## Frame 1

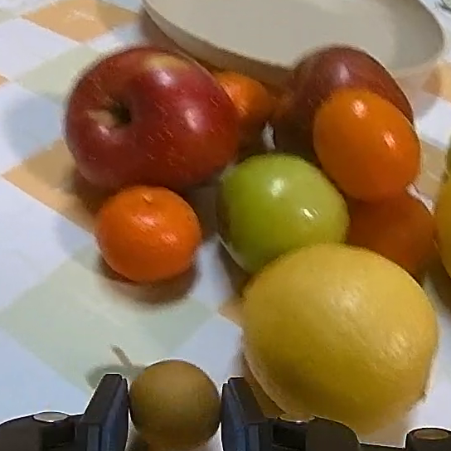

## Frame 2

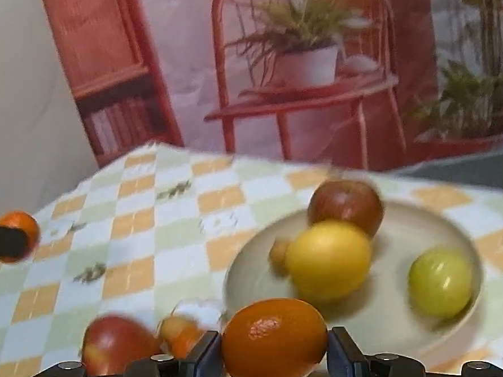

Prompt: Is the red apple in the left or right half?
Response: right

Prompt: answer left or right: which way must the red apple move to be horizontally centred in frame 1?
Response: right

